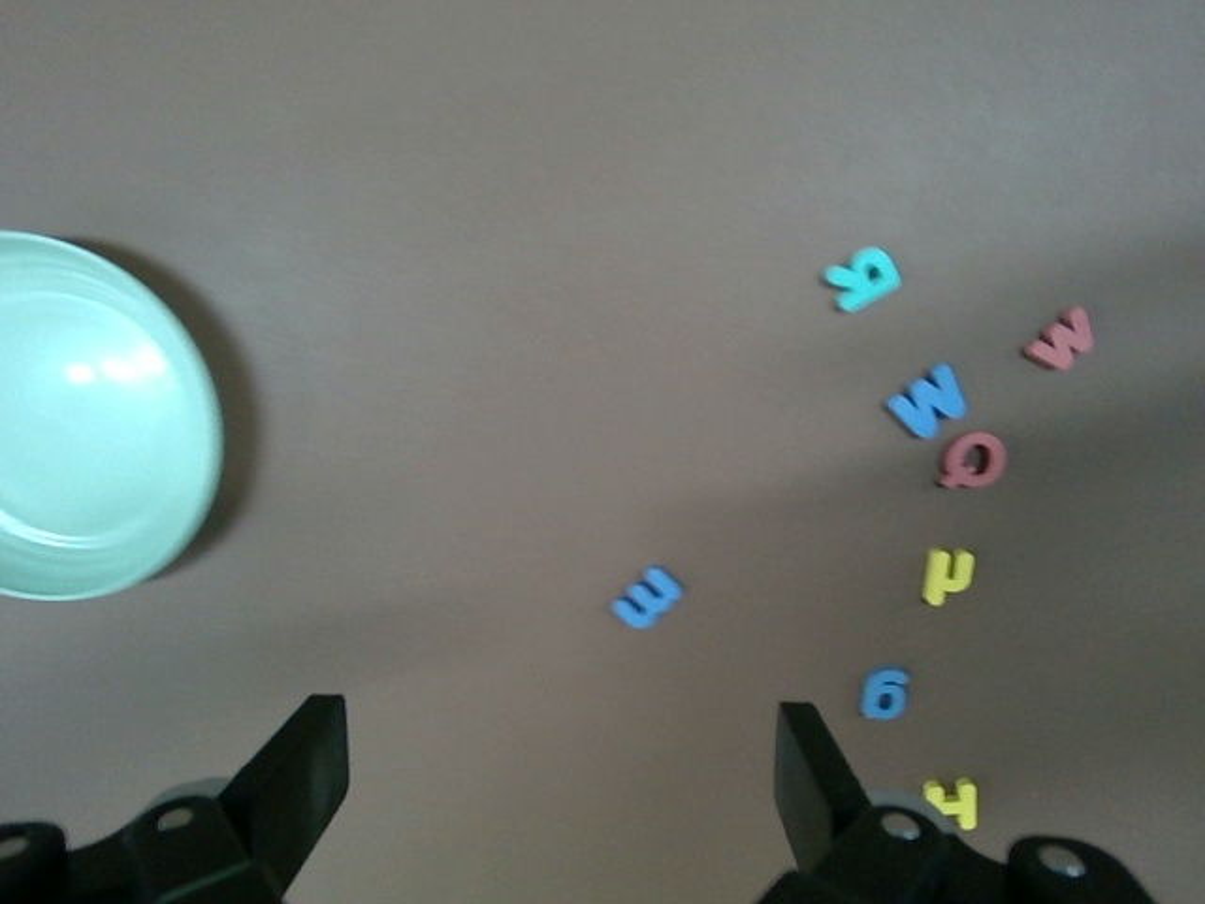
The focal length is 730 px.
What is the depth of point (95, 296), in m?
0.390
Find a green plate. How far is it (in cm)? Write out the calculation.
Pixel: (110, 419)
Endpoints: (111, 264), (111, 592)
Size in pixels = 592 - 264 = 328 px
Real size ≈ 18.0 cm
Depth = focal length × real size / size in pixels = 730 × 18.0 / 328 = 40.1 cm
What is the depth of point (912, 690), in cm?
45.5
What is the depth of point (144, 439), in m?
0.407
